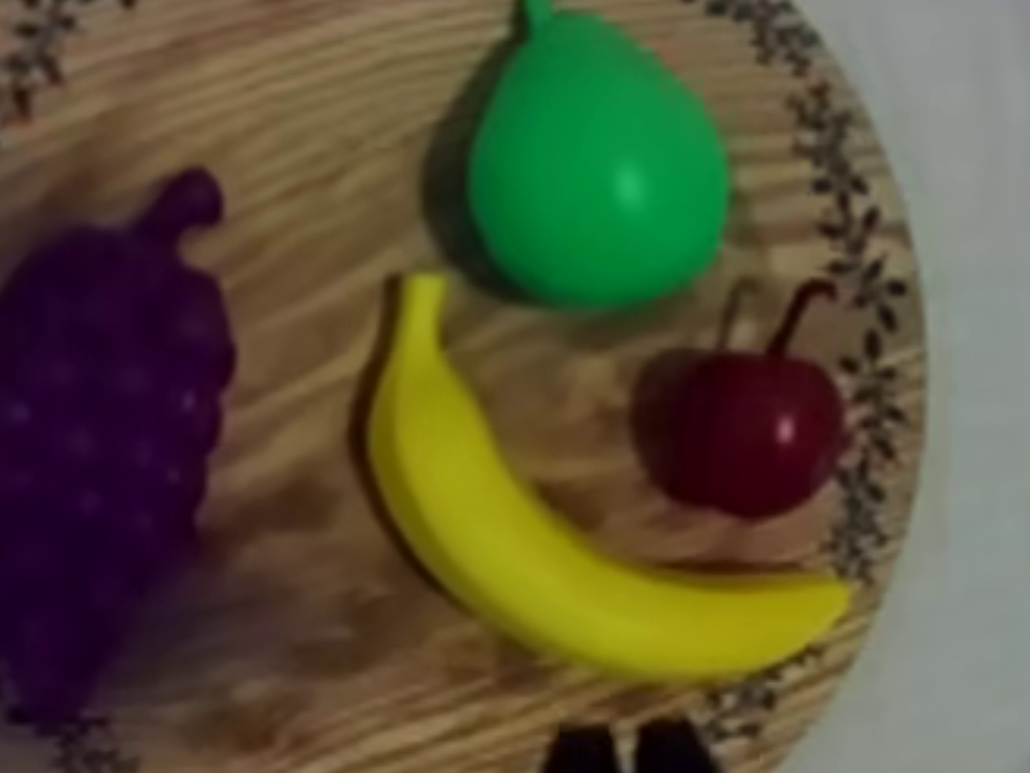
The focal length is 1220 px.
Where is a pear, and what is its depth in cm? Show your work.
Pixel: (591, 171)
Opposite edges: (477, 121), (726, 215)
Size in pixels = √((726 − 477)² + (215 − 121)²) = 266 px
Physical size ≈ 7.2 cm
Depth = focal length × physical size ÷ size in pixels = 1220 × 7.2 ÷ 266 = 33.0 cm
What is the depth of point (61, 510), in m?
0.27
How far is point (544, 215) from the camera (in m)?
0.30
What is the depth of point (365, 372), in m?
0.34
